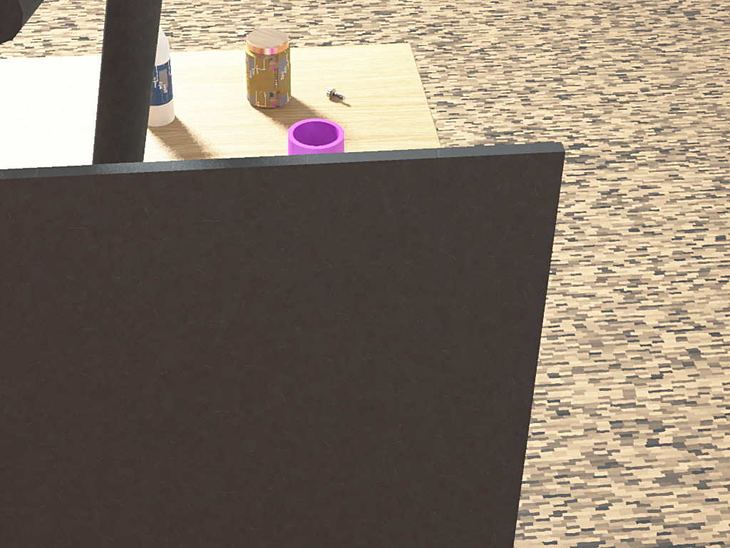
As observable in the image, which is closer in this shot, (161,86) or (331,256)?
(331,256)

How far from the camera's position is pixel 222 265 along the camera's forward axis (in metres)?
1.560

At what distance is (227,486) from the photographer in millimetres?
1783

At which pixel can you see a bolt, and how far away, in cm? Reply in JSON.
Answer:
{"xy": [333, 93], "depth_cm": 237.5}

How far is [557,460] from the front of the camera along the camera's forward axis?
2.900 m

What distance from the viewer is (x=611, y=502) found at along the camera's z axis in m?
2.808

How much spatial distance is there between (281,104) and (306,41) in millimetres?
2045

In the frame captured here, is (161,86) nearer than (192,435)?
No

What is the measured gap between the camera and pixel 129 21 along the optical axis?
1671mm

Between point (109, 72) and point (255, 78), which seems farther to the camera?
point (255, 78)

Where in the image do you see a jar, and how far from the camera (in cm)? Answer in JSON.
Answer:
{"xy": [268, 68], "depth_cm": 229.7}

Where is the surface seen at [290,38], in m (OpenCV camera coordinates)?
(-0.238, -0.754, 4.357)

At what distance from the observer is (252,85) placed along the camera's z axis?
2.329m

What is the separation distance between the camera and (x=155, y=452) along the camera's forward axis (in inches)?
68.09

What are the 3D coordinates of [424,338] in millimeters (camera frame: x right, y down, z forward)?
(73, 79, 1666)

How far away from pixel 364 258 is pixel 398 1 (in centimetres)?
312.8

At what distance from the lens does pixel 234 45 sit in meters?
4.312

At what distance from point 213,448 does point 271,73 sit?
79.9cm

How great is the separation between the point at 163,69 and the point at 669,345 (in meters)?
1.508
